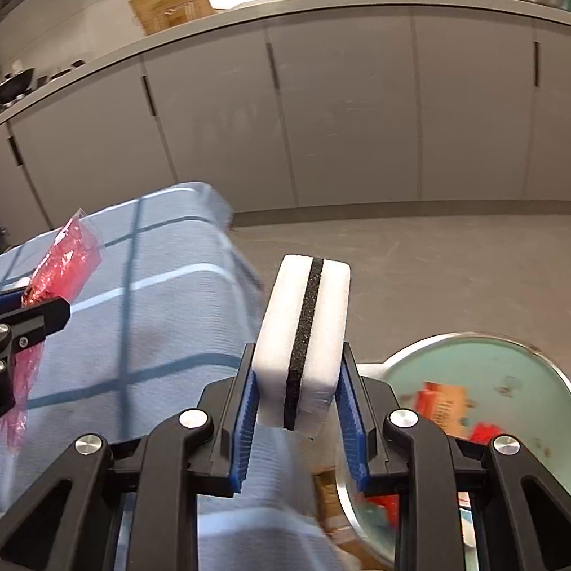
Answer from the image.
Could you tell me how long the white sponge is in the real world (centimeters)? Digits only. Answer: 6.4
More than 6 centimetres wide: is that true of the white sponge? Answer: No.
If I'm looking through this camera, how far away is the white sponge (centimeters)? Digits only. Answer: 11.0
